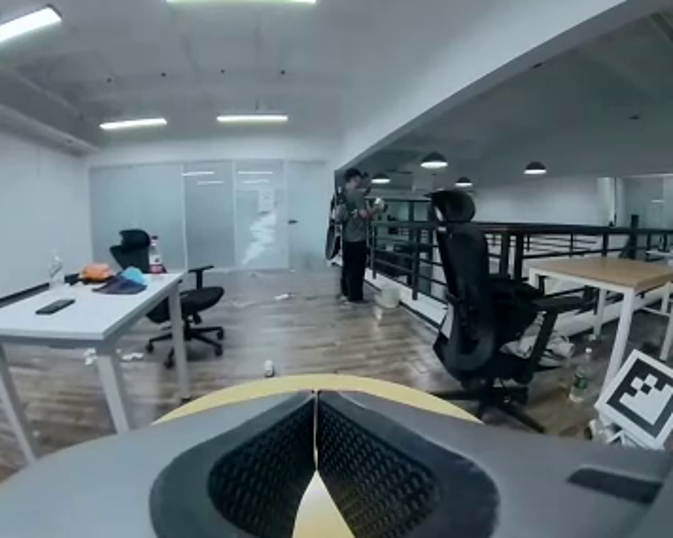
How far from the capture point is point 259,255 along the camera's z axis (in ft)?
19.55

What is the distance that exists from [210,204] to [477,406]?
5.68 m

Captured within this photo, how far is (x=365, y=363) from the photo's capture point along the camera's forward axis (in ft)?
6.96

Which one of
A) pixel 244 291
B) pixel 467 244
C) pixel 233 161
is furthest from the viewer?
pixel 233 161

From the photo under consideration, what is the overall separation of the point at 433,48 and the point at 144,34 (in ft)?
12.31

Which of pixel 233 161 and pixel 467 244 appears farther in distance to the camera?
pixel 233 161

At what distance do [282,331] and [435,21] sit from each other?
342.8 centimetres

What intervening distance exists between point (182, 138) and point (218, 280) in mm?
3090

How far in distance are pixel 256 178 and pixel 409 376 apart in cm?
507.6

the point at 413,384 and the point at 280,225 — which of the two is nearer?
the point at 413,384

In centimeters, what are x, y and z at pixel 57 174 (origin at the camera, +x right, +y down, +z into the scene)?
(-514.7, -169.9, 374.6)

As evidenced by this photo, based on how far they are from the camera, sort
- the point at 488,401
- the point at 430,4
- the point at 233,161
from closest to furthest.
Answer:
the point at 488,401 → the point at 430,4 → the point at 233,161

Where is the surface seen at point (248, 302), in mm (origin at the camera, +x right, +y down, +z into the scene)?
(-1147, 456, 3629)

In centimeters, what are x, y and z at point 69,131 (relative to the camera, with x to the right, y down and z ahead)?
(-479.7, -245.0, 356.3)

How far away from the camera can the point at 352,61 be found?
4.08 meters

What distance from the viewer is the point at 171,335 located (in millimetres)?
2249

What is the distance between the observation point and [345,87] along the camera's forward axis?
5.01 m

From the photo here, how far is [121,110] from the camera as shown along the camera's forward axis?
14.744 feet

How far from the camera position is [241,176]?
556.5cm

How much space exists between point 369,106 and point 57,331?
4.55 metres

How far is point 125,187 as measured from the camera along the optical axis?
4906 mm

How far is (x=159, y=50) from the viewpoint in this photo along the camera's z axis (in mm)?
3129
